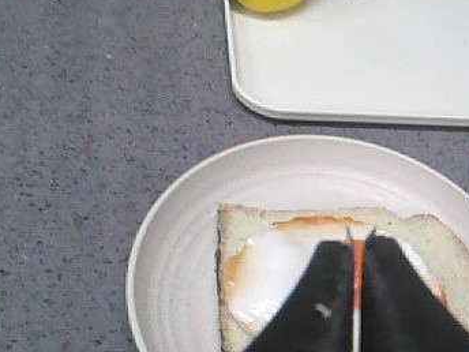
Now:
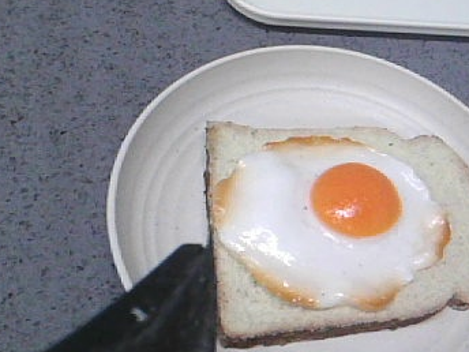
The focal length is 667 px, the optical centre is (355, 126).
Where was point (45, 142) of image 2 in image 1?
[69, 227]
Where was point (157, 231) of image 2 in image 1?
[171, 307]
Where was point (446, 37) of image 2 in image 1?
[440, 127]
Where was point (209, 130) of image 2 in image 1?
[220, 212]
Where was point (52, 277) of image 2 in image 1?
[72, 351]
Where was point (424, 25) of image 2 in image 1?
[419, 116]
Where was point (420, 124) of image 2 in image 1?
[417, 205]
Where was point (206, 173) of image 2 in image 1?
[217, 252]
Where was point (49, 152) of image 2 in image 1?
[73, 236]
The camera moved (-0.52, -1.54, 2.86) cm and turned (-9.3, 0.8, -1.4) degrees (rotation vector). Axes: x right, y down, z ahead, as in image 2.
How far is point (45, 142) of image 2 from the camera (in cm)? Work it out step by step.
In image 1: (69, 227)
Lens distortion: small
Without the rotation = (69, 227) rotated by (9.3, -0.8, 1.4) degrees = (60, 111)
Shift in y = 111 - 142 = -31 px
Pixels from centre = 111 - 126 = -15 px
Depth = (focal length * move down - pixels from centre * move ahead) / shift = (667 * (-1.54) - (-15) * 2.86) / (-31) = (-1027.18 - (-42.9)) / (-31) = -984.28 / (-31) = 31.8 cm
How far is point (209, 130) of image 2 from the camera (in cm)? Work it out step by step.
In image 1: (220, 212)
Lens distortion: small
Without the rotation = (220, 212) rotated by (9.3, -0.8, 1.4) degrees = (211, 100)
Shift in y = 100 - 130 = -30 px
Pixels from centre = 100 - 126 = -26 px
Depth = (focal length * move down - pixels from centre * move ahead) / shift = (667 * (-1.54) - (-26) * 2.86) / (-30) = (-1027.18 - (-74.36)) / (-30) = -952.82 / (-30) = 31.8 cm
